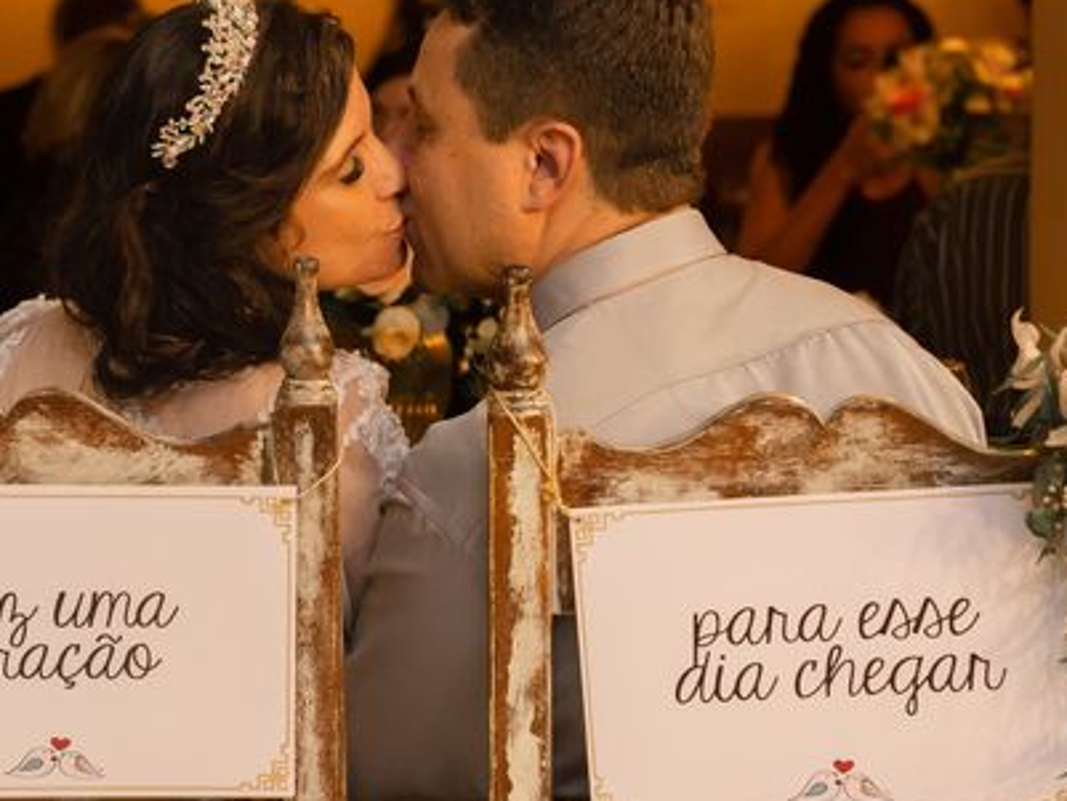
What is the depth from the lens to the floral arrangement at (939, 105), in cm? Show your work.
Edge pixels: (866, 105), (1029, 105)
Actual span across the view ≈ 33.8 cm
Span in the image = 1029 - 866 = 163 px
Focal length ≈ 2850 px
Depth = focal length · actual span / span in the image = 2850 · 33.8 / 163 = 591.0 cm
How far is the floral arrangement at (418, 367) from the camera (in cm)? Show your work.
Edge pixels: (324, 314), (497, 314)
Actual span across the view ≈ 22.5 cm
Span in the image = 497 - 324 = 173 px
Depth = focal length · actual span / span in the image = 2850 · 22.5 / 173 = 370.7 cm
